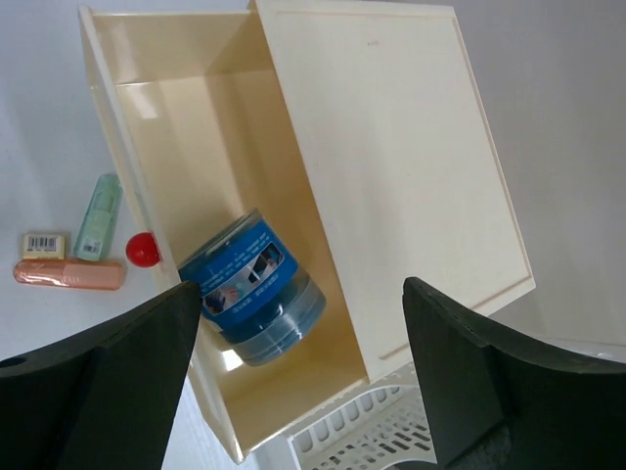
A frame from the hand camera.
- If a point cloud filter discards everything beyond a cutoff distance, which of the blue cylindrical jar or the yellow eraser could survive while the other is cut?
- the blue cylindrical jar
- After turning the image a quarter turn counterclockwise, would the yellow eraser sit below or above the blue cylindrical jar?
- below
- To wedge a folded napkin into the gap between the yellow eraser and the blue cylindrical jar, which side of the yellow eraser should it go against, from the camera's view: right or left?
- right
